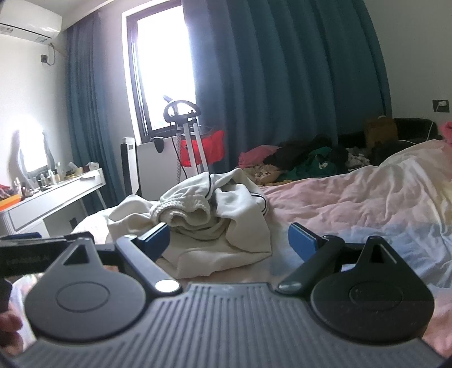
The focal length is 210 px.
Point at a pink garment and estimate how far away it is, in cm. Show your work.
Position in the image: (253, 157)
Edges: (238, 163), (279, 147)
Size in pixels = √((279 − 238)² + (163 − 147)²) = 44 px
Actual size ≈ 34.7 cm
Distance from the camera = focal length × actual size / size in pixels = 210 × 34.7 / 44 = 165.6 cm
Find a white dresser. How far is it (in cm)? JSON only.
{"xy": [52, 199], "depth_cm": 110.5}
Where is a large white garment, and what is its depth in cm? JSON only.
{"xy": [200, 206], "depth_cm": 42.7}
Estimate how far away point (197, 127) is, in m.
1.356
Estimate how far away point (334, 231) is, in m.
0.409
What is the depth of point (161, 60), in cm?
178.2
